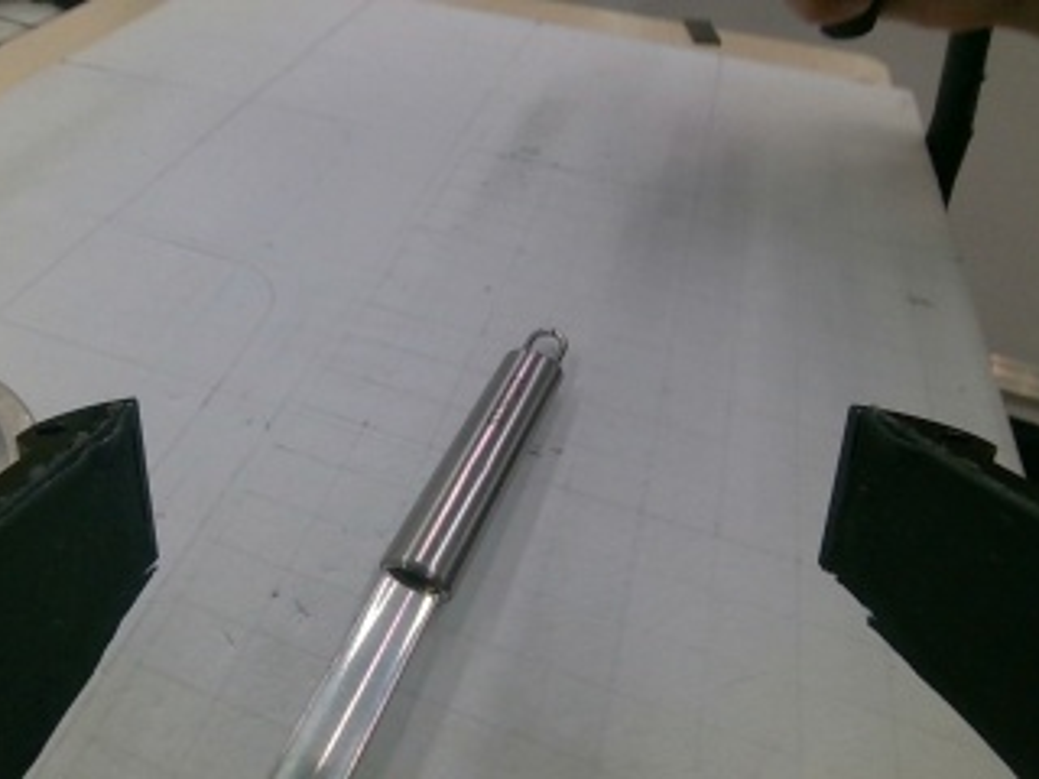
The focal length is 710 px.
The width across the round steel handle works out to 1.9 cm.
